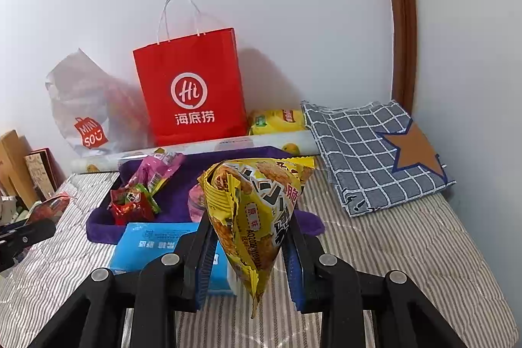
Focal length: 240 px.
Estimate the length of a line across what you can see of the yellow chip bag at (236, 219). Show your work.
Physical size: about 3.3 cm
Edges: (206, 207), (283, 238)
Size in pixels = sqrt((283 - 206)^2 + (238 - 207)^2) = 83 px
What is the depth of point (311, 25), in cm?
52.9
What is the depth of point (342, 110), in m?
0.54
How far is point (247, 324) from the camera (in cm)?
22.0
